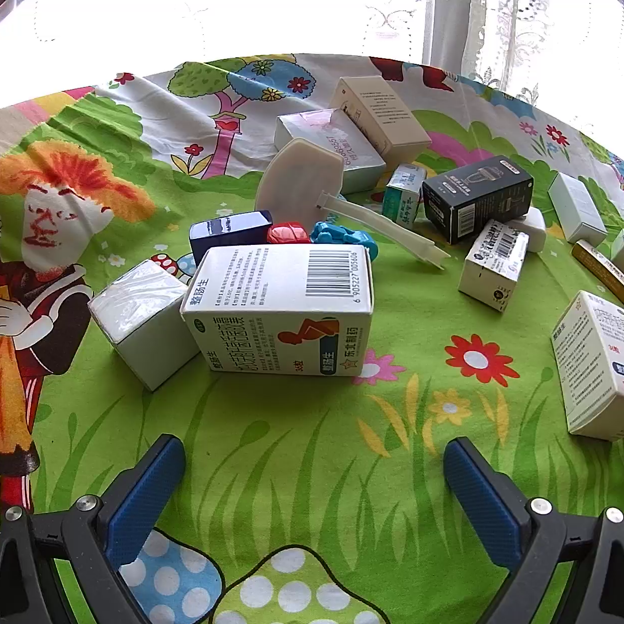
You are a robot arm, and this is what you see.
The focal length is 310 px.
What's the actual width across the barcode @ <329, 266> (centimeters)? 1.6 cm.
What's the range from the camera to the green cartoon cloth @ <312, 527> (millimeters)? 94 mm.
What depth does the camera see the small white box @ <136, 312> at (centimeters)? 11.1 cm.
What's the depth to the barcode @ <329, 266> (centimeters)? 11.3 cm.
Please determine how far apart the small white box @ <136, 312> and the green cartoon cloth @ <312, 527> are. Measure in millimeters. 106 mm.
